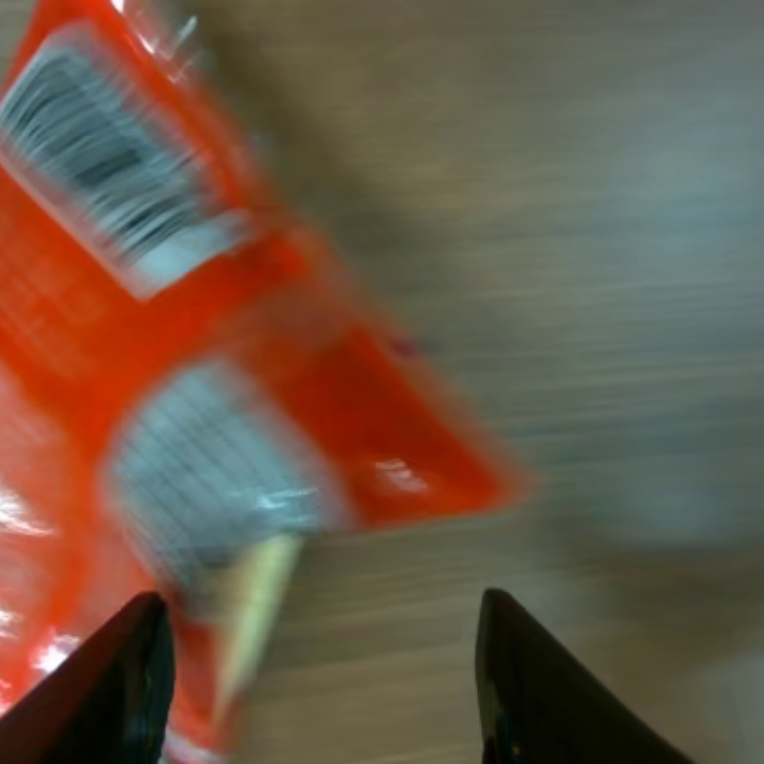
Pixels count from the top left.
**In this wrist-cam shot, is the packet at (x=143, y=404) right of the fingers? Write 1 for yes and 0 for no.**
0

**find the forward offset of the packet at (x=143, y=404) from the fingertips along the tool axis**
Approx. 2.6cm.

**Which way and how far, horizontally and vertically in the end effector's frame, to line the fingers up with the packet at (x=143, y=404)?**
Left 2.8cm, up 2.1cm.

